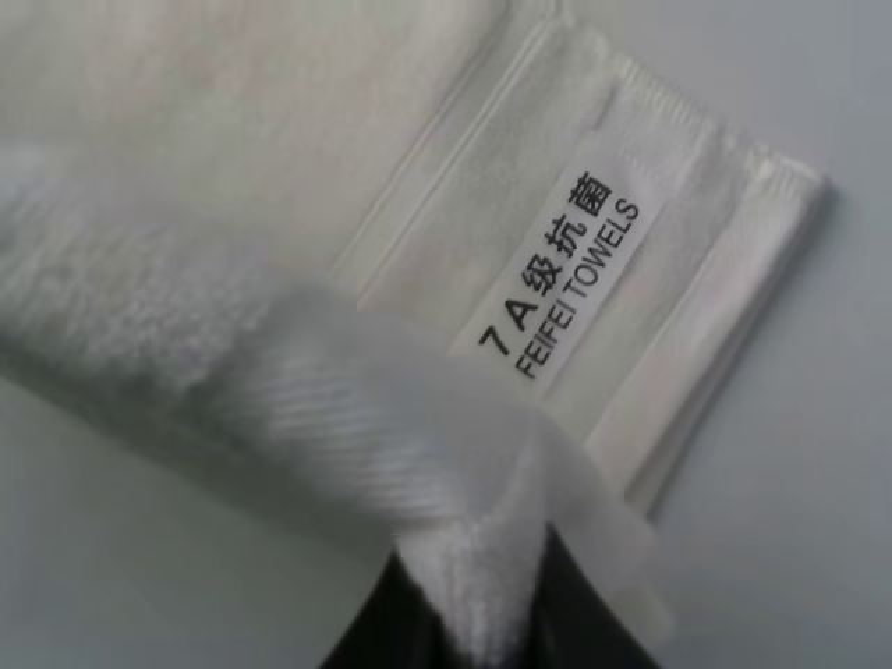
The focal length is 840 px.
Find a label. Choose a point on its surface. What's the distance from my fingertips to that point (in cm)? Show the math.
Where the fingertips would meet: at (476, 556), depth ≈ 12.0 cm
Label: at (544, 300), depth ≈ 23.9 cm
Forward = object depth - fingertip depth = 23.9 - 12.0 = 11.9 cm
Right of the fingertips ≈ 2.4 cm
Down from the fingertips ≈ -4.2 cm
Straight-line distance = √(forward² + right² + down²) = √(11.9² + 2.4² + (-4.2)²) = 12.8 cm
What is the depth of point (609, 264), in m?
0.241
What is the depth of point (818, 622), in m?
0.244
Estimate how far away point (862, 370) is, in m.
0.248
